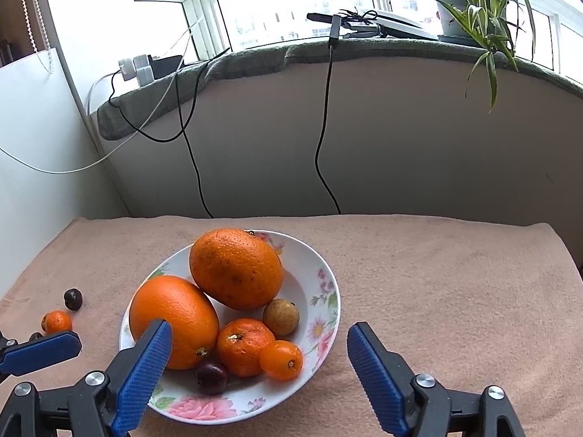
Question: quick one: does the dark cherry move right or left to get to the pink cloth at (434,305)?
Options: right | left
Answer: right

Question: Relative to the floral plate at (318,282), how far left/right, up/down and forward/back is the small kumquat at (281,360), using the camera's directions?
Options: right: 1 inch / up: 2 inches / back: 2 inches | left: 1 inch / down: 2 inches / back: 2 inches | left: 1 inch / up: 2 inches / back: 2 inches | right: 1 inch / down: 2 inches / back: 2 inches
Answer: left: 1 inch / down: 2 inches / back: 2 inches

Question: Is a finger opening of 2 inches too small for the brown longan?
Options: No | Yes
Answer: No

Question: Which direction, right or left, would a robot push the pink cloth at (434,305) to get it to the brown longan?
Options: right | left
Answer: left

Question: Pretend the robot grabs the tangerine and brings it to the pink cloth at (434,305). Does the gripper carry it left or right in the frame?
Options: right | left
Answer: right

